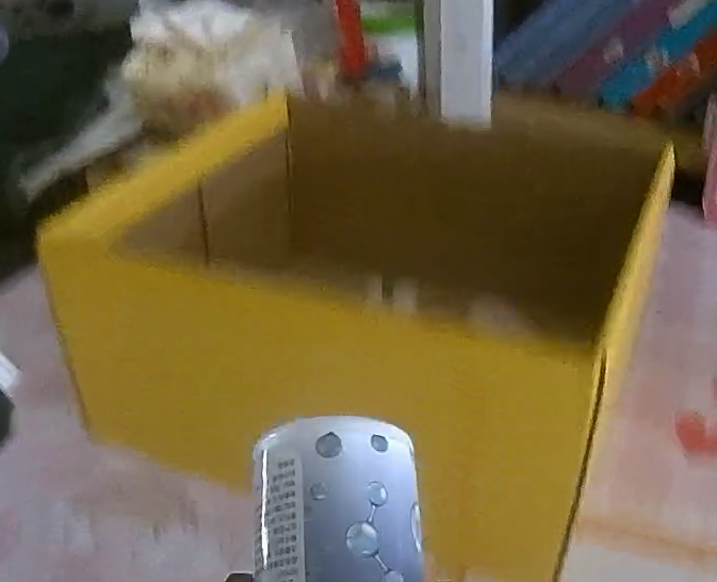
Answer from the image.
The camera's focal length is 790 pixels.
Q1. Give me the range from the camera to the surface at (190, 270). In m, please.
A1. about 0.29 m

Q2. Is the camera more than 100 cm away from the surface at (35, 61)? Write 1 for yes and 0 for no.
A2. 0

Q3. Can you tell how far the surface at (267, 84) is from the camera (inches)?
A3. about 24 in

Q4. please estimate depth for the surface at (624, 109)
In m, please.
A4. about 0.69 m

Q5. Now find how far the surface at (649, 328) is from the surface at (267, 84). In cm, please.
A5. about 34 cm

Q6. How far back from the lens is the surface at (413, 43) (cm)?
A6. about 75 cm

